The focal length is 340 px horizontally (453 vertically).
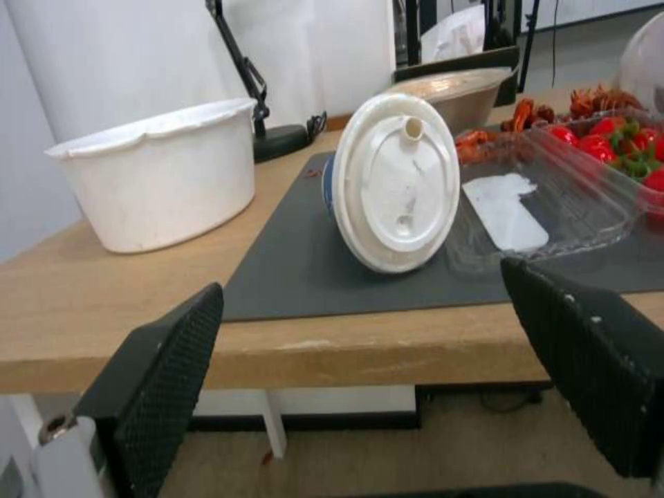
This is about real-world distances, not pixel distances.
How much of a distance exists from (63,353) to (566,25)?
288.1 centimetres

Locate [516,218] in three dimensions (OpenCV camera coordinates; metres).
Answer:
(0.142, -0.020, 0.259)

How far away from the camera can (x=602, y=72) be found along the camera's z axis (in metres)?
2.394

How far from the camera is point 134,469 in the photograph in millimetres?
69

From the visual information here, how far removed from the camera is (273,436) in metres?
1.087

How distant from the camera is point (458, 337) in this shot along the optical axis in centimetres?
19.0

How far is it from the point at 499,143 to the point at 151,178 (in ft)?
1.200

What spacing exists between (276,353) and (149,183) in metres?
0.214

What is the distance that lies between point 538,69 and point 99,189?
116.14 inches

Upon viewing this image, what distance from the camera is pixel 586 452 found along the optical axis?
93.4 cm

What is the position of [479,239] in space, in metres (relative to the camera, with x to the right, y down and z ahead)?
(0.109, -0.007, 0.249)

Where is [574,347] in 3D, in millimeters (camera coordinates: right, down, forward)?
(60, 18, 83)

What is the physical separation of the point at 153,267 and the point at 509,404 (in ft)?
3.700

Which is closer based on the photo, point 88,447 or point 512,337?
point 88,447

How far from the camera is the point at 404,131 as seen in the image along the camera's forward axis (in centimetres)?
21.2

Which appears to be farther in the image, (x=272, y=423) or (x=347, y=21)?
(x=272, y=423)

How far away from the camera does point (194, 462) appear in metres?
1.130

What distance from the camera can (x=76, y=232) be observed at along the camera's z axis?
479mm

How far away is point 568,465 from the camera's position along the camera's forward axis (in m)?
0.913

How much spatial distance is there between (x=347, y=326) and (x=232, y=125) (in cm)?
23.7

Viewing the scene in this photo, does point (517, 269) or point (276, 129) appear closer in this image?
point (517, 269)

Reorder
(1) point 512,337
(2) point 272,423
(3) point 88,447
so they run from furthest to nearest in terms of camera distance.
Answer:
(2) point 272,423 → (1) point 512,337 → (3) point 88,447

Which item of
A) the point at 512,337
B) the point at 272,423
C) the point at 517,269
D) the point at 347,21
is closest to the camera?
the point at 517,269
